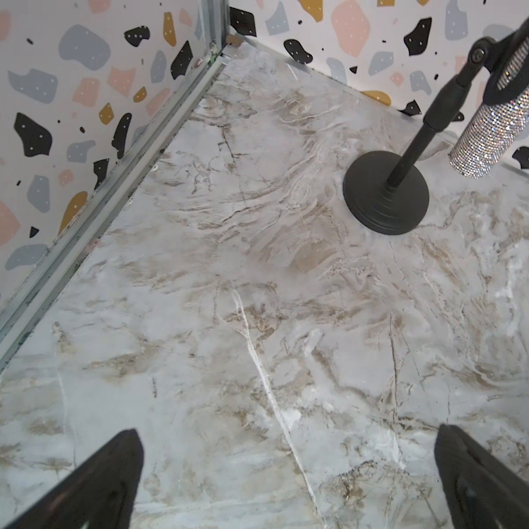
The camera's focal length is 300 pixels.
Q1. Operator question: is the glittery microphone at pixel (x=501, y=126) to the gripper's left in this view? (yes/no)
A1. No.

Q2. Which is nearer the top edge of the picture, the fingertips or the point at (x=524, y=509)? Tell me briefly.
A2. The fingertips are closer to the top edge than the point at (x=524, y=509).

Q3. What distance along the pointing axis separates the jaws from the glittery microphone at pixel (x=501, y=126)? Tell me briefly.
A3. Roughly 20.0 centimeters.

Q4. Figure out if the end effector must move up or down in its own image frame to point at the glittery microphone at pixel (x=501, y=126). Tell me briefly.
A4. Should be up.

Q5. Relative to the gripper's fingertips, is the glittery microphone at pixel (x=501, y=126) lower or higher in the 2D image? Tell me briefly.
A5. The glittery microphone at pixel (x=501, y=126) is higher in the 2D image.

